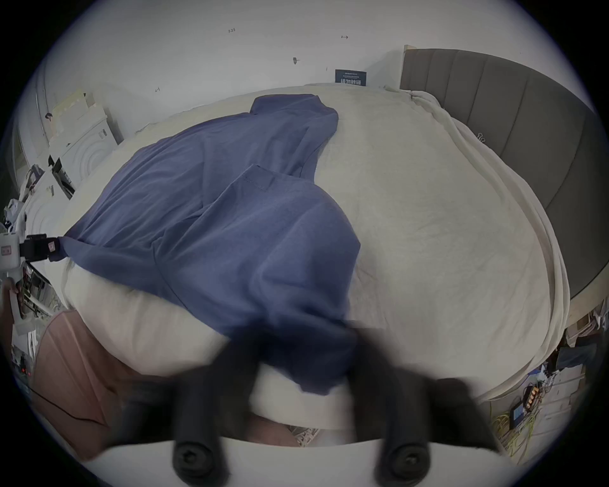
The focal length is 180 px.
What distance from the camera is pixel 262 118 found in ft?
0.98

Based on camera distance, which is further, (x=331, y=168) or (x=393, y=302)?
(x=331, y=168)

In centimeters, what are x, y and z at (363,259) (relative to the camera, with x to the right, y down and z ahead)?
(4.7, 1.3, 14.1)

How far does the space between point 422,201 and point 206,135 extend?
0.39 meters

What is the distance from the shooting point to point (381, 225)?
16.1 cm

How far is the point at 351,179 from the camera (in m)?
0.20

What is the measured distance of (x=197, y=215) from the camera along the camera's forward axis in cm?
17.3

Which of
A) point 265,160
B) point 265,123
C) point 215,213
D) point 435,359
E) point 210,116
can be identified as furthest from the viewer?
point 210,116

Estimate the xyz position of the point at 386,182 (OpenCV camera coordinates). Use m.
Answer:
(0.098, -0.073, 0.193)

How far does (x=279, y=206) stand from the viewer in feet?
0.52

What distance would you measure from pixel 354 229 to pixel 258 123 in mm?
278

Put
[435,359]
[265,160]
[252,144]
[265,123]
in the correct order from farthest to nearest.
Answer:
[265,123] > [252,144] > [265,160] > [435,359]

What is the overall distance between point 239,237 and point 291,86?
3.561 ft

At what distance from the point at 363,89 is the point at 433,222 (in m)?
0.74

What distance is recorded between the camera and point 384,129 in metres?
0.28

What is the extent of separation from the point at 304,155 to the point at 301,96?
275mm

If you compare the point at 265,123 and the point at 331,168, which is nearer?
the point at 331,168

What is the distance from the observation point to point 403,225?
159 mm

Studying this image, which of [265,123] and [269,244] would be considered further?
[265,123]

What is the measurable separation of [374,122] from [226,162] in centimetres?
29.5

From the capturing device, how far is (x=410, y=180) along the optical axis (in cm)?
19.4

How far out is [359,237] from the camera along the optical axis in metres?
0.15

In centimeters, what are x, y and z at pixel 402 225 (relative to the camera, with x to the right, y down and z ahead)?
(9.5, -1.8, 15.9)
